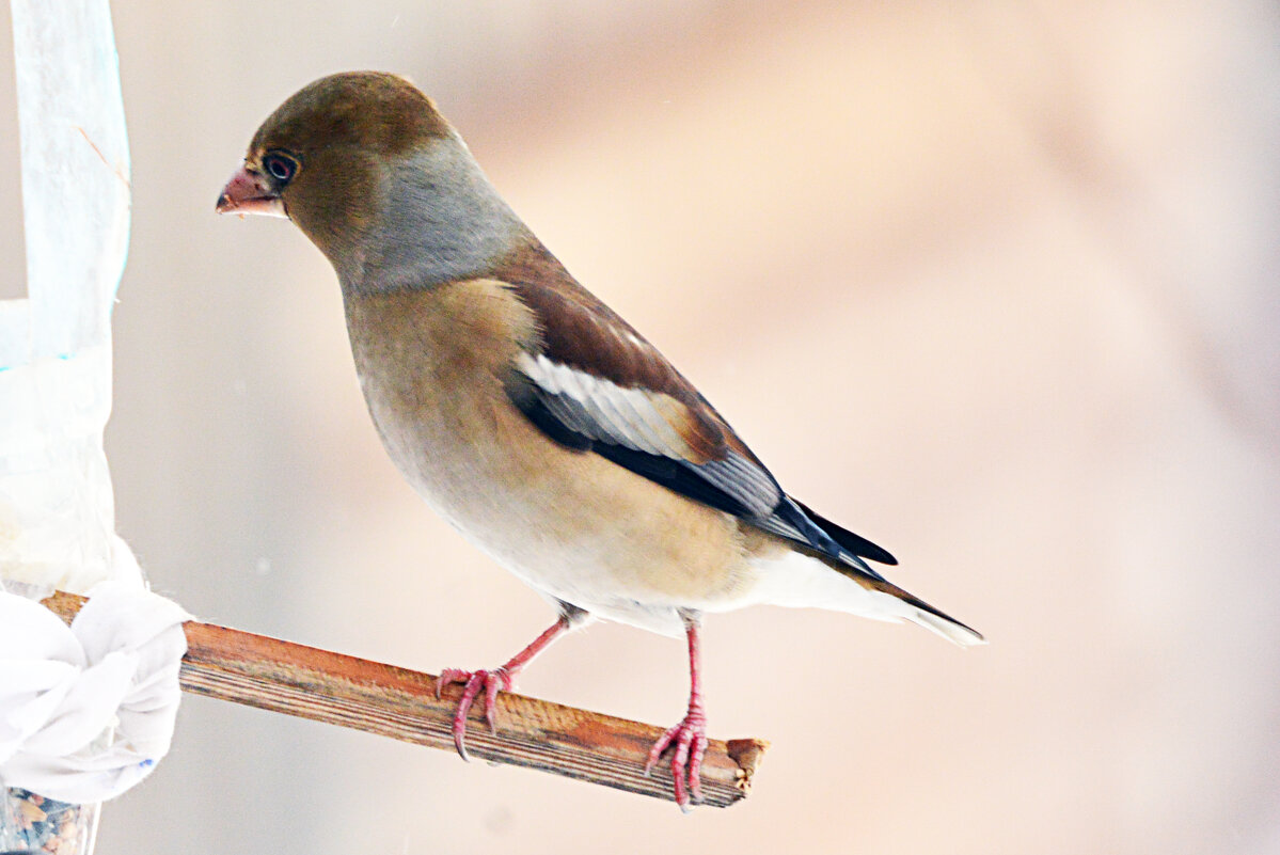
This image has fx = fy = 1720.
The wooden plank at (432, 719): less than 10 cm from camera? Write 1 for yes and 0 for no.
0

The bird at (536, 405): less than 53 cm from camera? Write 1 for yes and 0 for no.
1

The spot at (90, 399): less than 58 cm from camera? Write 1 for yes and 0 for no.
1

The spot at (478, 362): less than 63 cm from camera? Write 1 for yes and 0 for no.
1

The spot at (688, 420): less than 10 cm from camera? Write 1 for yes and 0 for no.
0

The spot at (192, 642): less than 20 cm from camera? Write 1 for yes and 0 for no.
0

